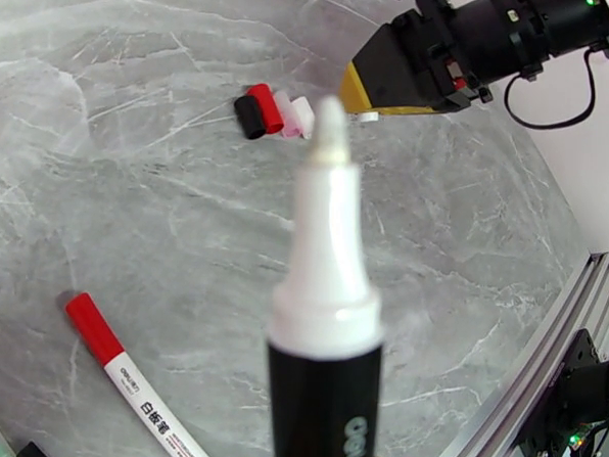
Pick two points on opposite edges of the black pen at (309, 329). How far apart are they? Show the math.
Physical size ≈ 1.3 cm
Edge pixels: (269, 329), (381, 329)
Size in the image = 381 − 269 = 112 px
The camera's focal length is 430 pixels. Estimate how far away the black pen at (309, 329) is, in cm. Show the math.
Distance = focal length × physical size ÷ size in the image = 430 × 1.3 ÷ 112 = 5.0 cm
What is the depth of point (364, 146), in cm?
35.5
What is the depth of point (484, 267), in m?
0.39
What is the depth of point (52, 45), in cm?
23.6
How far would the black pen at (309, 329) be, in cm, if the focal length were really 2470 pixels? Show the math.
Distance = focal length × physical size ÷ size in the image = 2470 × 1.3 ÷ 112 = 28.7 cm
